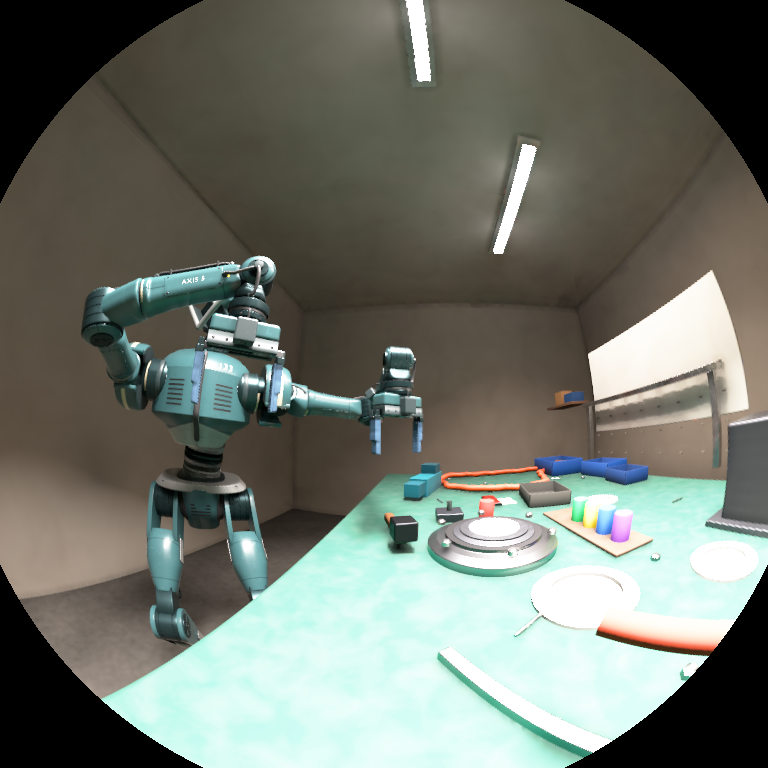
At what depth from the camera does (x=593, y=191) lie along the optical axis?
1.08 metres

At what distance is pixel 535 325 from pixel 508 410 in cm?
123.1

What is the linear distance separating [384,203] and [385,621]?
2211 millimetres

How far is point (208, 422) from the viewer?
1.666 feet

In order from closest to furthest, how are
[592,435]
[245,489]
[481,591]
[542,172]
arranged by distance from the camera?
[481,591] → [245,489] → [542,172] → [592,435]

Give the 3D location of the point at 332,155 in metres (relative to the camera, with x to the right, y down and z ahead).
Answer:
(-0.337, -1.497, 1.178)

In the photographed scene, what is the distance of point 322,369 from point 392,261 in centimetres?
161.1

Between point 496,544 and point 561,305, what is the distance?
3.66 metres

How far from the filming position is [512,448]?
268.9cm

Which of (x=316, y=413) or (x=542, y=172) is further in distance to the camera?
(x=542, y=172)

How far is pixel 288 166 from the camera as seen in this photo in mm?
1218

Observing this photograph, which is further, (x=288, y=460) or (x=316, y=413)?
(x=288, y=460)

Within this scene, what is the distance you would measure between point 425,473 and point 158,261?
208.5 centimetres

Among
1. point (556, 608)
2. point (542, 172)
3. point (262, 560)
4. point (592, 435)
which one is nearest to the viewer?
point (556, 608)

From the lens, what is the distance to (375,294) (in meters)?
3.03

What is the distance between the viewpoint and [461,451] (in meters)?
2.78

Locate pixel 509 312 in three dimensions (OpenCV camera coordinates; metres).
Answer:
(1.668, -0.950, 3.028)

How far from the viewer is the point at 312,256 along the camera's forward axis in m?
2.27

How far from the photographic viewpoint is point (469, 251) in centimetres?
214.6

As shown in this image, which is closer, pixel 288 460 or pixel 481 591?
pixel 481 591

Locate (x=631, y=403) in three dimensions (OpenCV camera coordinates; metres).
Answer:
(1.569, 0.124, 1.076)

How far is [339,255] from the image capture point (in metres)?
2.28

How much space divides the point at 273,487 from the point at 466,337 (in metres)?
2.91
